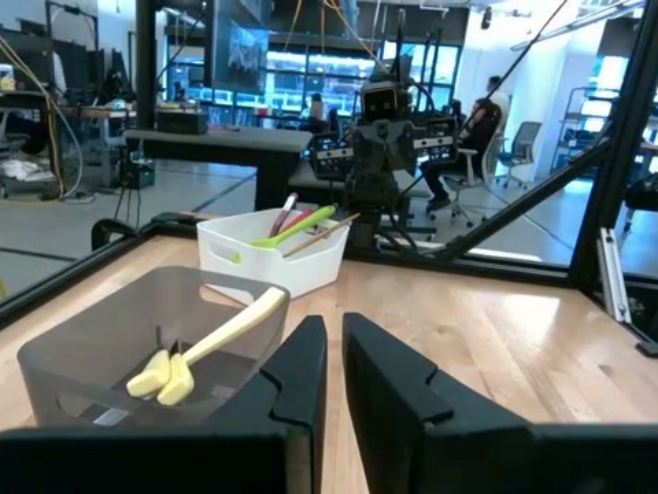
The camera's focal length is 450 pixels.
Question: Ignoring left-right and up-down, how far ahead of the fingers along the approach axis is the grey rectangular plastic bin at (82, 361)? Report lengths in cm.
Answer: 19.1 cm ahead.

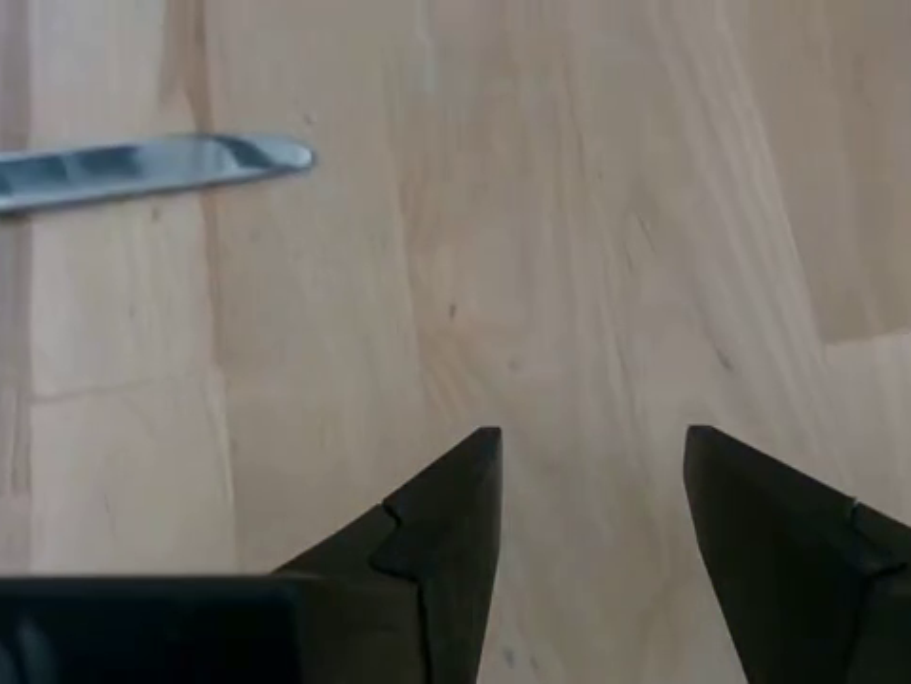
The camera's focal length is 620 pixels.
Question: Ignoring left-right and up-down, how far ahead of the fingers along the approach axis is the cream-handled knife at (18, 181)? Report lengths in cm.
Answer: 6.3 cm ahead.

